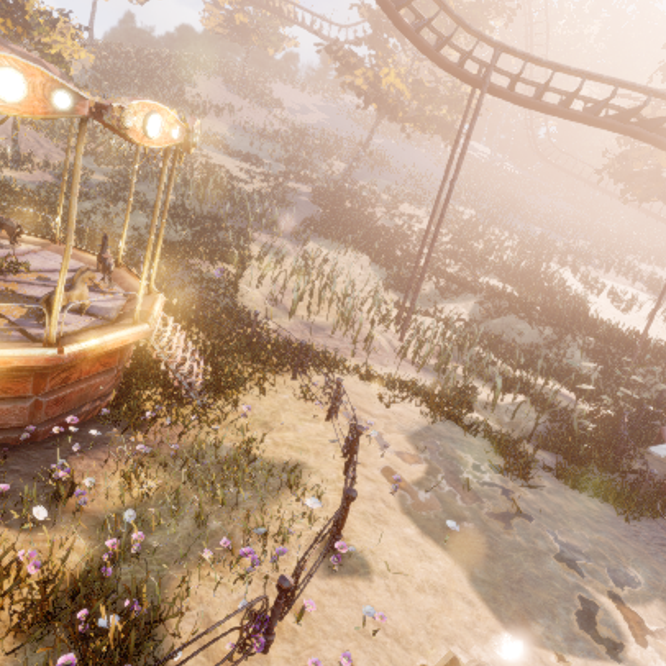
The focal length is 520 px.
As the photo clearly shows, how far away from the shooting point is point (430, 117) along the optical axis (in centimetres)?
3648

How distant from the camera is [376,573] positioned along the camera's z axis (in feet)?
24.1

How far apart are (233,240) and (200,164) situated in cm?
1200

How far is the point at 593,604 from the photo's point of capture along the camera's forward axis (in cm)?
804

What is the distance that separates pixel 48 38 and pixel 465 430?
2194 centimetres

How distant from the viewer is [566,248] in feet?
141

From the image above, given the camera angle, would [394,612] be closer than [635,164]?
Yes

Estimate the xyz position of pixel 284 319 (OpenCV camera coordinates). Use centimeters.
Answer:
(-152, -47, 1662)

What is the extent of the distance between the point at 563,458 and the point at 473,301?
1418cm

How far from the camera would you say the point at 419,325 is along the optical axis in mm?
20608

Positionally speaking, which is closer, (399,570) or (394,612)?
(394,612)

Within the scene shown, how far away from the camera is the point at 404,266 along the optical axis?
27.3 m

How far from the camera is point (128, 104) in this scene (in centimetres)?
713

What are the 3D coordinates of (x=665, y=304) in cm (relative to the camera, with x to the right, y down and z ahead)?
(2247, -200, 3520)

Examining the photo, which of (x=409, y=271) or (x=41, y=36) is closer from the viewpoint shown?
(x=41, y=36)

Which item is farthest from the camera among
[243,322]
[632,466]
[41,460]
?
[243,322]

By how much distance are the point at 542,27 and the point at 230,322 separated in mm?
66154

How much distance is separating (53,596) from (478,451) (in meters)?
9.05

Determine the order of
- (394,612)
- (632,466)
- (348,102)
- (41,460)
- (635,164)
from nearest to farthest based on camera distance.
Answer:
(394,612) < (41,460) < (632,466) < (635,164) < (348,102)

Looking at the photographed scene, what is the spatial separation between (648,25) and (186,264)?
83996mm

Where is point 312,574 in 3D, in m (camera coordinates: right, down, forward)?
(-0.25, 3.04, 6.73)

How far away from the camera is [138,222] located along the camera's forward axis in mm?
21051

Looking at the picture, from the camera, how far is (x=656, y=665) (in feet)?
23.7
